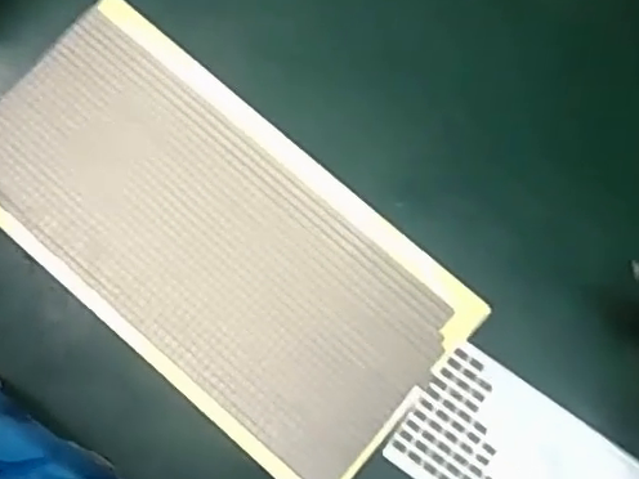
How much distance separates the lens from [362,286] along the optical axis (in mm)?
343

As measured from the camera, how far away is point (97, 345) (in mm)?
320

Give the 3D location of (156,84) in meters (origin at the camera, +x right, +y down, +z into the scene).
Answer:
(-0.077, -0.074, 0.347)

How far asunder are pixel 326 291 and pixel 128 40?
0.500ft

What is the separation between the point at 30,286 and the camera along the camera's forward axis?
0.321m

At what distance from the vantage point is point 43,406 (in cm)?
31.4

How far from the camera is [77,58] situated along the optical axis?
0.345 meters

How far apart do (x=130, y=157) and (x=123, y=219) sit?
30 mm

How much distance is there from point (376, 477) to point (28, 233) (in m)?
0.189

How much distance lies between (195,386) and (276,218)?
0.278 feet

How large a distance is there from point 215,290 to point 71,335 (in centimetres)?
6.7

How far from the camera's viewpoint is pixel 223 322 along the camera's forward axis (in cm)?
33.1

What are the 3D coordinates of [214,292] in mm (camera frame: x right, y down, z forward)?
(-48, 24, 334)

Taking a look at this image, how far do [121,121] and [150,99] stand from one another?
0.056 feet

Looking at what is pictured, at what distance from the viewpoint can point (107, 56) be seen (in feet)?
1.138

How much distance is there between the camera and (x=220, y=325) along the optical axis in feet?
1.085

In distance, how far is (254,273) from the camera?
33.8 centimetres

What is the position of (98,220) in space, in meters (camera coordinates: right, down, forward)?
(-0.101, -0.009, 0.332)
